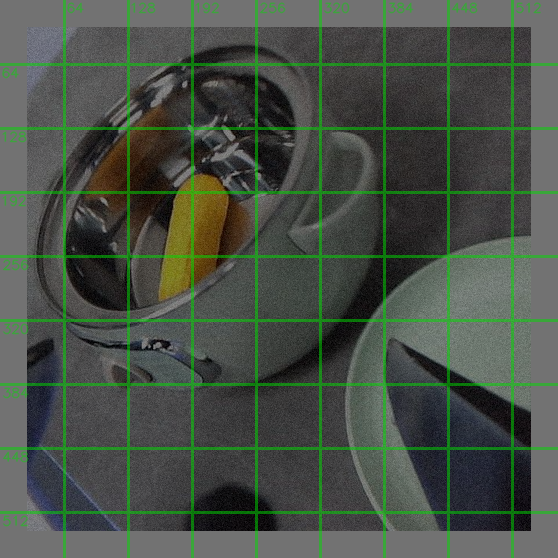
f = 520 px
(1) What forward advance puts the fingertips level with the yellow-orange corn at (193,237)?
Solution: 253 millimetres
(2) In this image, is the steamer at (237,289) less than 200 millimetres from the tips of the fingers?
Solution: yes
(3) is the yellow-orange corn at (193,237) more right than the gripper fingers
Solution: no
